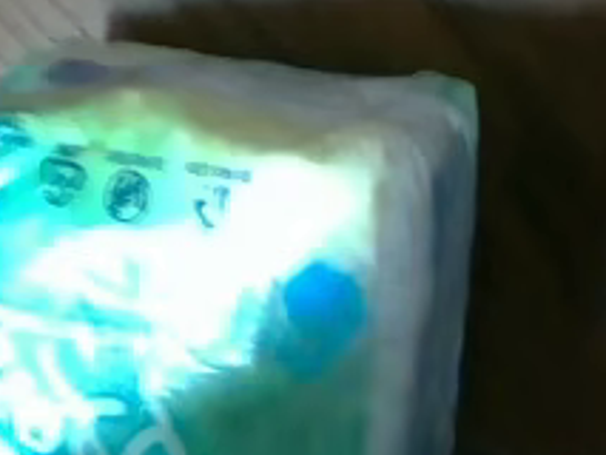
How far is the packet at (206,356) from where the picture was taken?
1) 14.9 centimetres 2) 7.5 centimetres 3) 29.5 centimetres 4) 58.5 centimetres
2
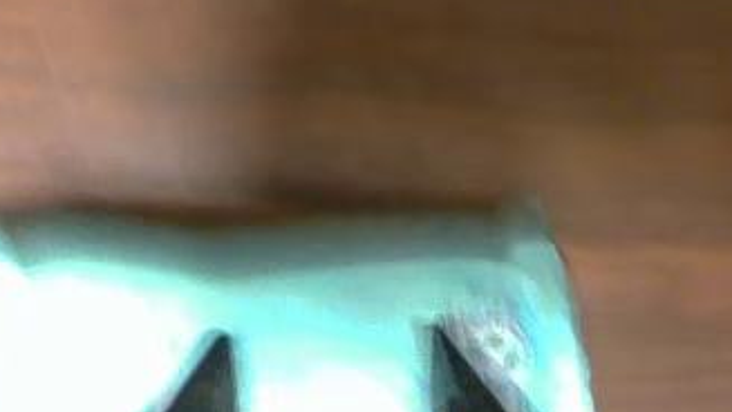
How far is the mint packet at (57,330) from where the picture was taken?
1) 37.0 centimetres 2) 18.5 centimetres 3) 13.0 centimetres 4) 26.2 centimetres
3
